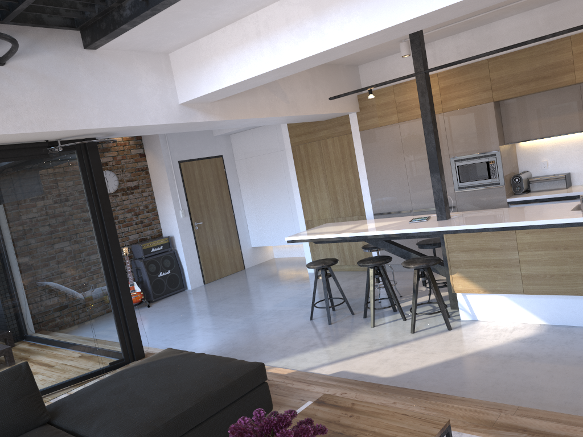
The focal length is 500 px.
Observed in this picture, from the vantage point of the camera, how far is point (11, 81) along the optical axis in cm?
348

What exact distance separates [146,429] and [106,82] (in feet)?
9.02

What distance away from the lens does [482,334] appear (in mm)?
4281

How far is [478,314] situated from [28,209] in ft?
13.2

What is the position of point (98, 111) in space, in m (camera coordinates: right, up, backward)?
(-1.51, 0.90, -3.96)

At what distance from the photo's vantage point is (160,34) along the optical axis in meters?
3.92

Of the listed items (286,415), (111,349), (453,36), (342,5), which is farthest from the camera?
(453,36)

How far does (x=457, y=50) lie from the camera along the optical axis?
6.01 m

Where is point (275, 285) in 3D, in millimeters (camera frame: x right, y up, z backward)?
(-234, -884, -7550)

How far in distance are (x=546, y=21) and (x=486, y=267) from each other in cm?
290

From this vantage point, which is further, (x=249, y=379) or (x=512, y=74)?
(x=512, y=74)

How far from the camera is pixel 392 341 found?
14.8 feet

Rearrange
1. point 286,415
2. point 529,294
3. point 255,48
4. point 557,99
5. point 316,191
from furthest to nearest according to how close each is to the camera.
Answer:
point 316,191 → point 557,99 → point 529,294 → point 255,48 → point 286,415

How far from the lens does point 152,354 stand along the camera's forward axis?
4.74 meters

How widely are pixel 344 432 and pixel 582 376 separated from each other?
6.75 feet

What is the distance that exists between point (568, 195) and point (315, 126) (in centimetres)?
345

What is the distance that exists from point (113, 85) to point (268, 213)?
17.0ft

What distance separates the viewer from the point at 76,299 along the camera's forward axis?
4391 mm

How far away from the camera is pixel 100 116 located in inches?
156

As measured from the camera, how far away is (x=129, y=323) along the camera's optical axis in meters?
4.59

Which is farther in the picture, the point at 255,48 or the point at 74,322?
the point at 74,322

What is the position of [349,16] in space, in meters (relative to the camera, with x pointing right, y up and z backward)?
(0.38, 1.37, -3.31)

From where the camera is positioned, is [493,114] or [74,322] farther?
[493,114]
